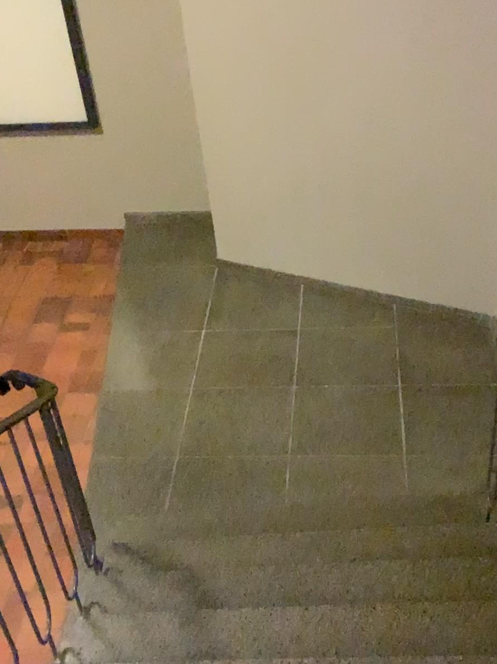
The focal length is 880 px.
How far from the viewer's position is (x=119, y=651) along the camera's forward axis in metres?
2.80

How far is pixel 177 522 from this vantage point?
3.91 meters

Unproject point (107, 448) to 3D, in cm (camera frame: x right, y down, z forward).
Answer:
(-74, 61, 461)

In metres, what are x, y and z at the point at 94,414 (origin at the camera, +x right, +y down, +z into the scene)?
(-0.84, 0.45, 4.84)

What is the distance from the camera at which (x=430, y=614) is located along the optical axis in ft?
9.53

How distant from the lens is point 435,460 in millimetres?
4275

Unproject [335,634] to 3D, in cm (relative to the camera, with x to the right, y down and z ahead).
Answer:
(28, 99, 282)

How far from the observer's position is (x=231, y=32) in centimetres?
492

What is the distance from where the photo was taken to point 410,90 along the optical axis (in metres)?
4.58

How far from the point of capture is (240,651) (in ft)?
9.02

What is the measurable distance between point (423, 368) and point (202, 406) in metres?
1.25

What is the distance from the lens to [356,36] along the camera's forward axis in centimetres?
456

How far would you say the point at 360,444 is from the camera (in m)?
4.46
